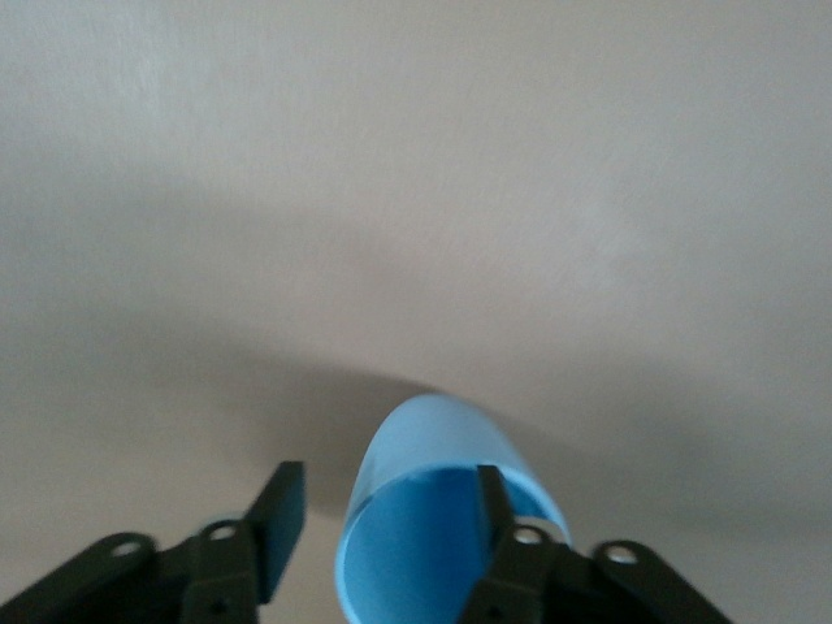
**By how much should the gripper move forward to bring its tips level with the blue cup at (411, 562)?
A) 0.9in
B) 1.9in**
B)

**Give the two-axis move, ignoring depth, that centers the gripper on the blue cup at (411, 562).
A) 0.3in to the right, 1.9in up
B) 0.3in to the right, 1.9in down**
B)

